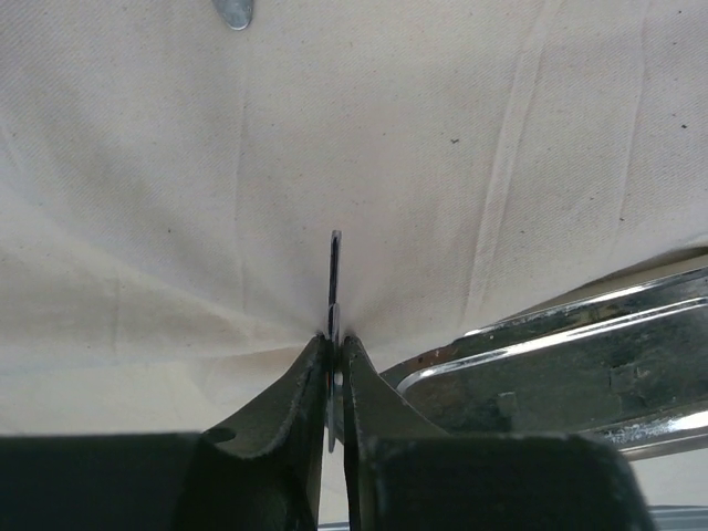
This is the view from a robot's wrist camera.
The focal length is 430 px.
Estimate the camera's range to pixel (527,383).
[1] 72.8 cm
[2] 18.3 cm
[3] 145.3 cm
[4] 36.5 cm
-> 2
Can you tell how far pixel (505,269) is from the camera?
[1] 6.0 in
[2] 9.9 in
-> 1
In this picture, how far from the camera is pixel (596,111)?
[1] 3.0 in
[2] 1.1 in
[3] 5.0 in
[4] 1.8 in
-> 3
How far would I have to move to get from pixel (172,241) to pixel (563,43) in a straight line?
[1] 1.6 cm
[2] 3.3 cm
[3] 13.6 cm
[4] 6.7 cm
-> 3
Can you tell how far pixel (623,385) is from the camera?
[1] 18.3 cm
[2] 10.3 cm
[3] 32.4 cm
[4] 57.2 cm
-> 1
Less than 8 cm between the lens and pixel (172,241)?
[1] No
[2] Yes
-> 1
